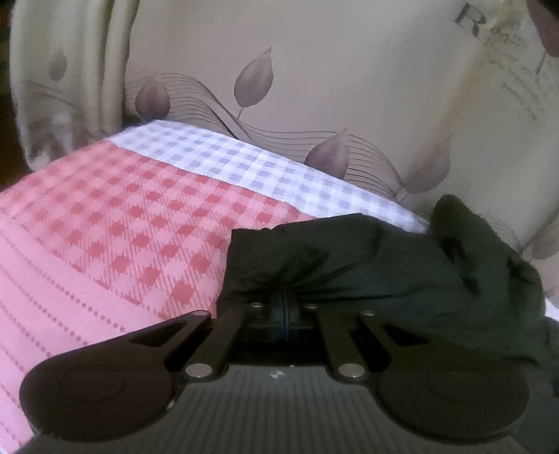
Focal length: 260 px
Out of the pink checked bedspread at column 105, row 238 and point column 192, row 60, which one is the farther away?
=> point column 192, row 60
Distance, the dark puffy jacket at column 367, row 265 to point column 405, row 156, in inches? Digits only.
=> 7.8
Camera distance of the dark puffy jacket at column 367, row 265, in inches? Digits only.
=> 6.6
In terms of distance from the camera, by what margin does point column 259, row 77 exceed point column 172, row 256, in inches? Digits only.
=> 5.0
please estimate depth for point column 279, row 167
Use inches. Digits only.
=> 12.5
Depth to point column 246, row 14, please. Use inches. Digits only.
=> 9.5
